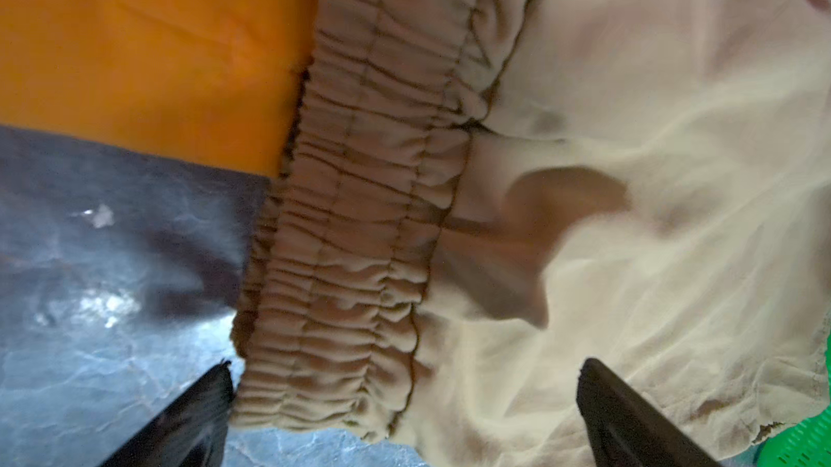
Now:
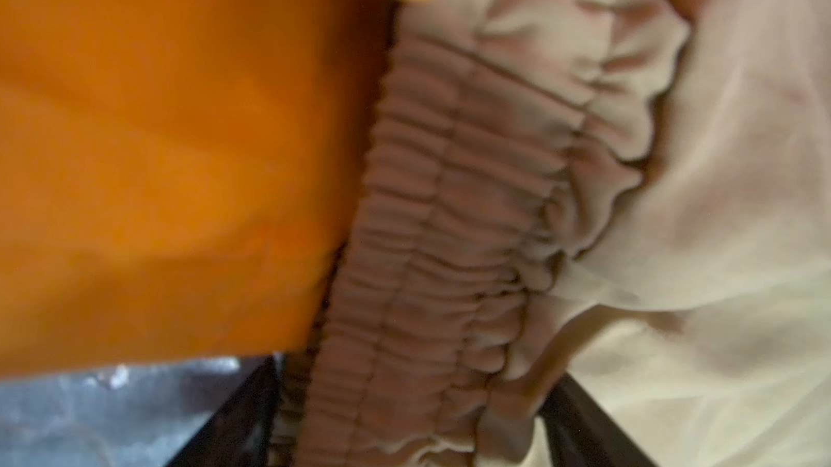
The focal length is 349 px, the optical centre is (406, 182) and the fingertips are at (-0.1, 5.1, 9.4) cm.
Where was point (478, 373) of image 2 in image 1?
[431, 209]
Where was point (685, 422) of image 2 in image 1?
[613, 292]
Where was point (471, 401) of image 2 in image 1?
[424, 234]
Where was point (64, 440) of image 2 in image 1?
[51, 273]
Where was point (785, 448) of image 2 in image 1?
[699, 333]
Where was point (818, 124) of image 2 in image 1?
out of view
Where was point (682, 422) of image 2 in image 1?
[610, 292]
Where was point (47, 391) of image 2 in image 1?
[31, 223]
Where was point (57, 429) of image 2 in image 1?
[43, 262]
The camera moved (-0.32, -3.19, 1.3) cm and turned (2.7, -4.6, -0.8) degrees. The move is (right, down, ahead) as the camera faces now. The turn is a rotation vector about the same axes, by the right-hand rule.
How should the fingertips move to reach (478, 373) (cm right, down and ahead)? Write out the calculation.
Match in image 1: (431, 209)
Lens distortion: small
With the camera's turn undone = (431, 209) rotated by (-2.7, 4.6, 0.8) degrees = (459, 226)
Disparity in y = 226 - 373 = -147 px
Pixels from centre = 226 - 182 = 44 px
Depth = (focal length × move down - pixels from centre × move ahead) / disparity = (349 × (-3.19) - 44 × 1.3) / (-147) = (-1113.31 - 57.2) / (-147) = -1170.51 / (-147) = 8.0 cm
Right of the camera ≈ 1.7 cm
Down from the camera ≈ 4.1 cm
Offset = (right, down, depth) - fingertips = (1.7, 4.1, 8.0) - (-0.1, 5.1, 9.4) = (1.8, -1.0, -1.4) cm
Between the fingers? maybe
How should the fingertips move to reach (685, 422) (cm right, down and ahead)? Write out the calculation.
Match in image 1: (613, 292)
Lens distortion: small
With the camera's turn undone = (613, 292) rotated by (-2.7, 4.6, 0.8) degrees = (655, 320)
Disparity in y = 320 - 422 = -102 px
Pixels from centre = 320 - 182 = 138 px
Depth = (focal length × move down - pixels from centre × move ahead) / disparity = (349 × (-3.19) - 138 × 1.3) / (-102) = (-1113.31 - 179.4) / (-102) = -1292.71 / (-102) = 12.7 cm
Right of the camera ≈ 10.3 cm
Down from the camera ≈ 8.2 cm
Offset = (right, down, depth) - fingertips = (10.3, 8.2, 12.7) - (-0.1, 5.1, 9.4) = (10.4, 3.1, 3.3) cm
Between the fingers? no
